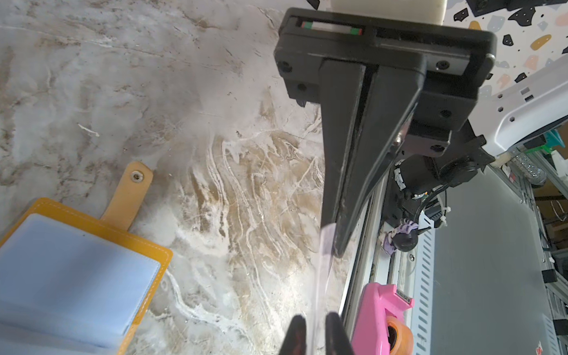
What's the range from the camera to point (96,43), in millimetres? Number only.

315

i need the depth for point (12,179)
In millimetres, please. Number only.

235

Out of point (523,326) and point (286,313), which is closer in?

point (286,313)

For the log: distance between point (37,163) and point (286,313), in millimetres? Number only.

249

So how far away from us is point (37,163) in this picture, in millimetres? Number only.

246

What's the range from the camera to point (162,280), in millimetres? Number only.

250

